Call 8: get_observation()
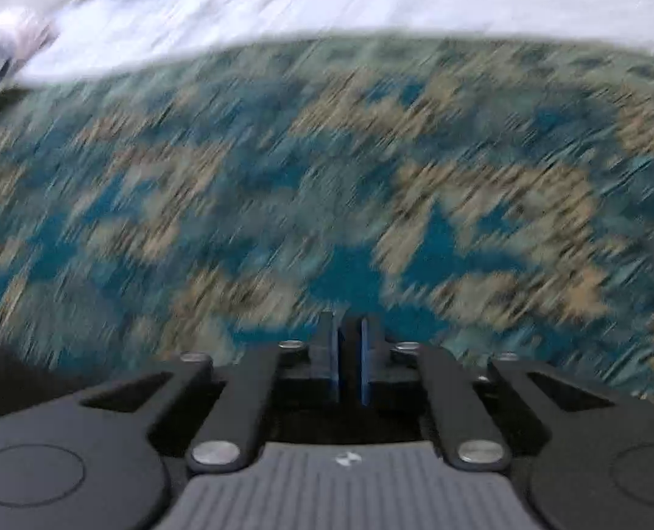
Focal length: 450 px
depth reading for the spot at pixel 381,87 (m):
0.324
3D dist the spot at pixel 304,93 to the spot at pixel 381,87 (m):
0.060
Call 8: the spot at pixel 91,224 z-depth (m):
0.282
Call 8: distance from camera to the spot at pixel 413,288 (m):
0.205
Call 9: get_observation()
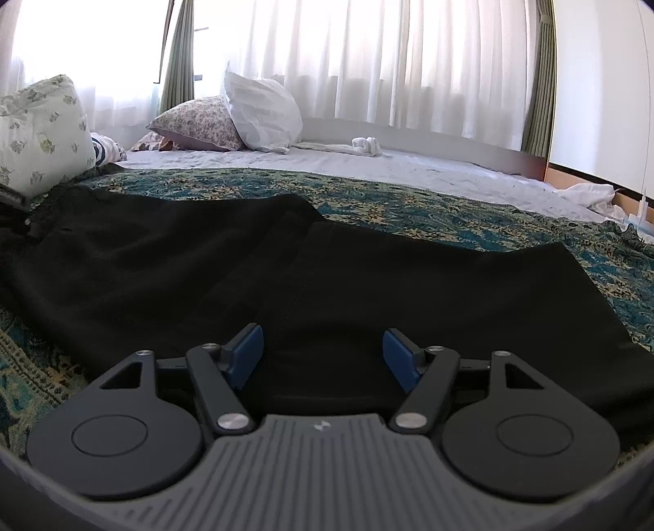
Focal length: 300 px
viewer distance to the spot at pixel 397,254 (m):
0.228
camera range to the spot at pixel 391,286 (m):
0.196
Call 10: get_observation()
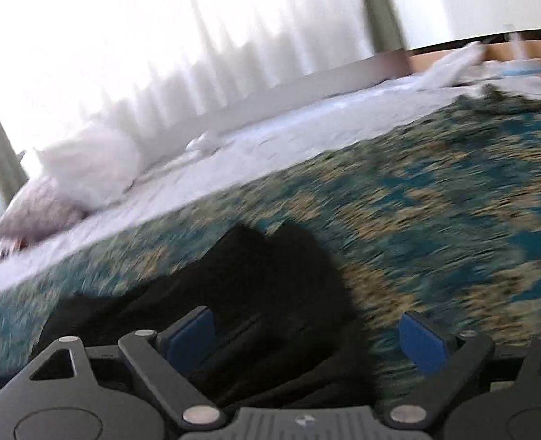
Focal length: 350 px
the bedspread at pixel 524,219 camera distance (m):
0.237
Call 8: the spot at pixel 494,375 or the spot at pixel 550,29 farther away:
spot at pixel 550,29
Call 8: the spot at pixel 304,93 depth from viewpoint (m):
0.336
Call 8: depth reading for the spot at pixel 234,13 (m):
0.523
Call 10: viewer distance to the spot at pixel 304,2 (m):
1.559
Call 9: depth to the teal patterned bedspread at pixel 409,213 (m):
0.431
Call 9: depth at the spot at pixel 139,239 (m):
0.229
